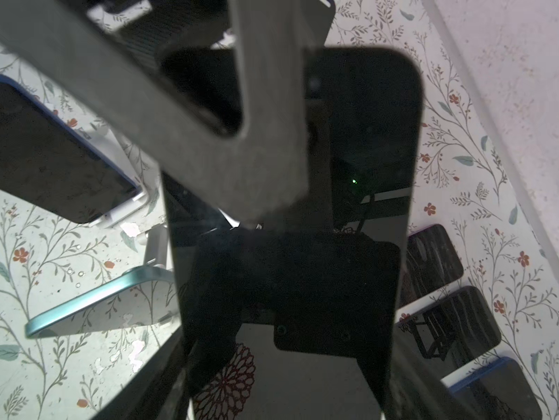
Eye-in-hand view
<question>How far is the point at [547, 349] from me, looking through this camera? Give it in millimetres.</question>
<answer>302 mm.</answer>
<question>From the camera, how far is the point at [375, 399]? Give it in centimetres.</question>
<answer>6.3 cm.</answer>
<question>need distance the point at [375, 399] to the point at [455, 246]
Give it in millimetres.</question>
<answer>333 mm.</answer>
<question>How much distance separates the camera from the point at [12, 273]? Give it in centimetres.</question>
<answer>27.4 cm.</answer>
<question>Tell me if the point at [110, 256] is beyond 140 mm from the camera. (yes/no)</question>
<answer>Yes.</answer>
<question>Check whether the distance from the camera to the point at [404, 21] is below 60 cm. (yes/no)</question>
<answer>Yes.</answer>
